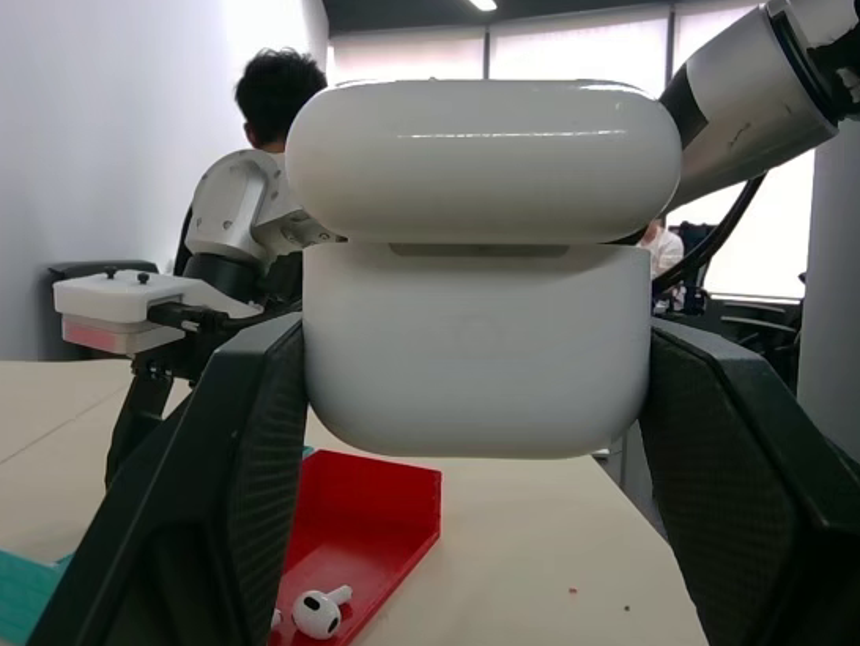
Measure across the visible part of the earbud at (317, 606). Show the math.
Actual span: about 1.8 cm
Endpoints: (298, 599), (340, 616)
Span in the image = sqrt((340 - 298)^2 + (616 - 599)^2) = 45 px
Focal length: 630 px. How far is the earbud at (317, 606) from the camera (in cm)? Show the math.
Depth = focal length * actual span / span in the image = 630 * 1.8 / 45 = 25.2 cm
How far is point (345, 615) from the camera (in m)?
0.274
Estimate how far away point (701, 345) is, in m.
0.083
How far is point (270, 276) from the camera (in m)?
0.337
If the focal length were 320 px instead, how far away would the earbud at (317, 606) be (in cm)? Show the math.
Depth = focal length * actual span / span in the image = 320 * 1.8 / 45 = 12.8 cm
